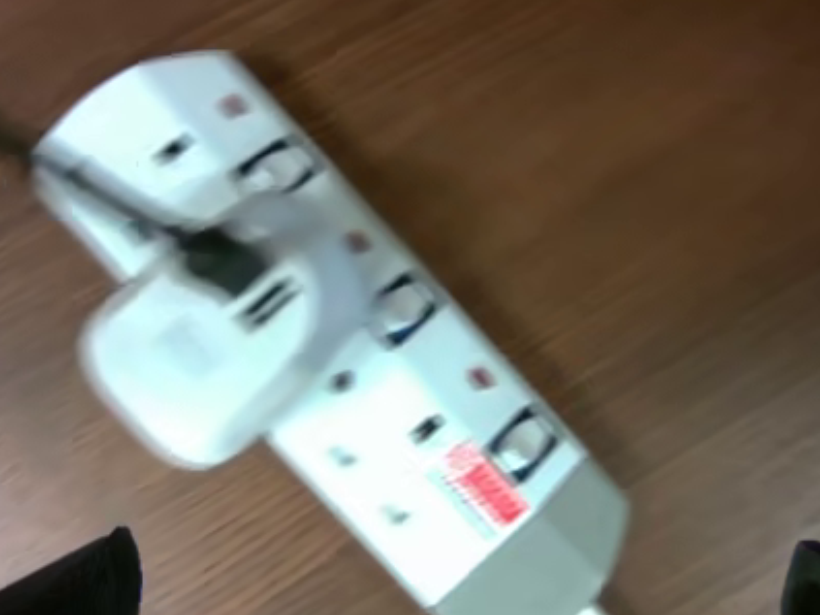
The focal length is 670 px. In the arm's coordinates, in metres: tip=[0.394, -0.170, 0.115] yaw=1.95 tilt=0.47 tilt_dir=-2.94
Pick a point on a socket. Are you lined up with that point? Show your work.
Socket: pixel (426, 411)
Going straight down, the gripper lands at: (432, 457)
Error right in the image ≈ -0.001 m
Error up in the image ≈ 0.013 m
Image right, in the arm's axes = (cos(yaw), sin(yaw)) = (cos(1.95), sin(1.95)) = (-0.370, 0.929)
Image up, in the arm's axes = (-sin(yaw), cos(yaw)) = (-0.929, -0.370)
Move = error right × image right + error up × image up = -0.001 × (-0.370, 0.929) + 0.013 × (-0.929, -0.370) = (-0.012, -0.006) m
Target = tip + move = (0.394, -0.170) + (-0.012, -0.006) = (0.382, -0.176) m
Length of the move = √((-0.012)² + (-0.006)²) = 0.013 m
Lined up (within 0.02 m)? 0.013 < 0.02, so yes
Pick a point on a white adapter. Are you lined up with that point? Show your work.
White adapter: pixel (197, 362)
Going straight down, the gripper lands at: (432, 457)
Error right in the image ≈ -0.057 m
Error up in the image ≈ 0.028 m
Image right, in the arm's axes = (cos(yaw), sin(yaw)) = (cos(1.95), sin(1.95)) = (-0.370, 0.929)
Image up, in the arm's axes = (-sin(yaw), cos(yaw)) = (-0.929, -0.370)
Move = error right × image right + error up × image up = -0.057 × (-0.370, 0.929) + 0.028 × (-0.929, -0.370) = (-0.005, -0.063) m
Target = tip + move = (0.394, -0.170) + (-0.005, -0.063) = (0.389, -0.233) m
Length of the move = √((-0.005)² + (-0.063)²) = 0.063 m
Lined up (within 0.02 m)? 0.063 ≥ 0.02, so no
